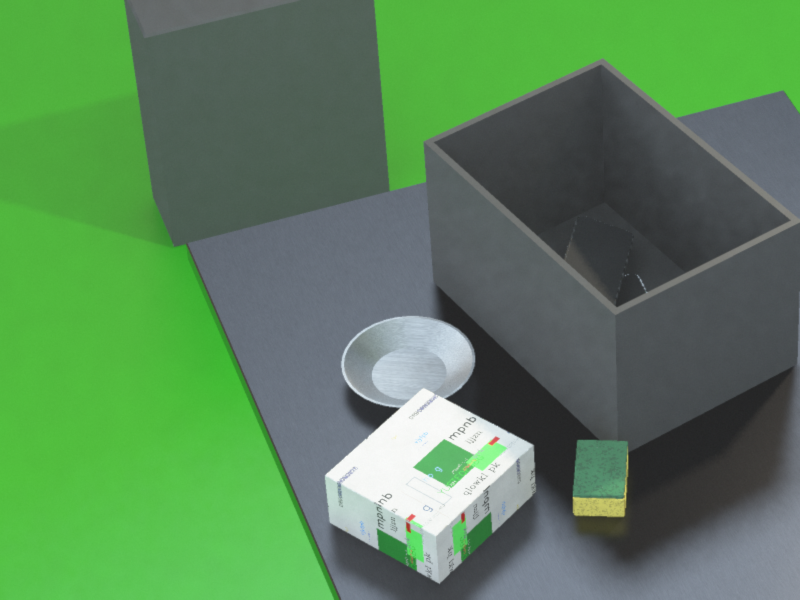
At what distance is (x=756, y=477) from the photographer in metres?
3.605

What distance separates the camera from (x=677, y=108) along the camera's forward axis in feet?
18.446

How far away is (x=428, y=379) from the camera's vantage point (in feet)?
12.310

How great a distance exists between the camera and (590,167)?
154.41 inches

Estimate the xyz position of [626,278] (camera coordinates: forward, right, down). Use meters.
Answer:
(3.853, 0.274, -0.026)

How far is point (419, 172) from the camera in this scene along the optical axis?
18.156 feet

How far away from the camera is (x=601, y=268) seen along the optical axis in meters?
3.810

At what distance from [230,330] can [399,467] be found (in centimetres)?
39.2

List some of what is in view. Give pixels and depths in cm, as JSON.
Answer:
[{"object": "sponge", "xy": [600, 478], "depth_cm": 356.9}, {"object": "phone", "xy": [599, 254], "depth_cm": 382.7}]

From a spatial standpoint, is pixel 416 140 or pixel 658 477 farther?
pixel 416 140

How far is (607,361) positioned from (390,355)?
1.089ft

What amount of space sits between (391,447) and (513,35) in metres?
2.343

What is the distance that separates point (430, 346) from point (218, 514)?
48.38 inches

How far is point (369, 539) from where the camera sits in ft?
11.667

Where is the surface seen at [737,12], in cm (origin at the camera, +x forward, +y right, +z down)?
(582.0, 61.6, -52.4)

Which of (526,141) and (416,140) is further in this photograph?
(416,140)

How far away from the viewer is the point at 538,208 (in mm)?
3909

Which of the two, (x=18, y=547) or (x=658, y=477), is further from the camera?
(x=18, y=547)
